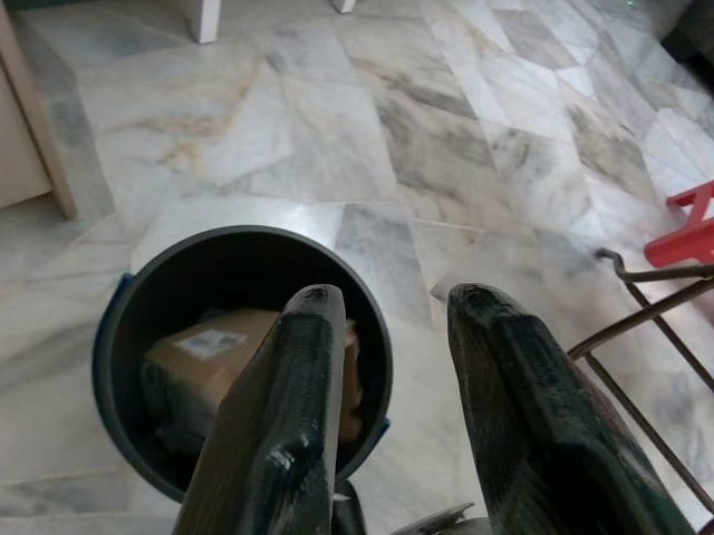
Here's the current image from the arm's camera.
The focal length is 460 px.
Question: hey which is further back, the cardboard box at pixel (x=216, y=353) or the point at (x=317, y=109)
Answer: the point at (x=317, y=109)

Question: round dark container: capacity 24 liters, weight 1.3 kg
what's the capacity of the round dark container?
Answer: 24 liters

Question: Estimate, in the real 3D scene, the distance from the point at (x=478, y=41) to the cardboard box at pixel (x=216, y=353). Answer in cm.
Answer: about 118.9 cm

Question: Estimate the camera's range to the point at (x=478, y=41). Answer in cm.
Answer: about 129.4 cm

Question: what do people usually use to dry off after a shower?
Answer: a towel

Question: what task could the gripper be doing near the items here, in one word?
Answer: picking

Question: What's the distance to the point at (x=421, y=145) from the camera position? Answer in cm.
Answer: about 105.1 cm

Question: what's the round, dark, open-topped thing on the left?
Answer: a bucket or bin

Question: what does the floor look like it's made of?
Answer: it looks like it's made of polished marble pieces.

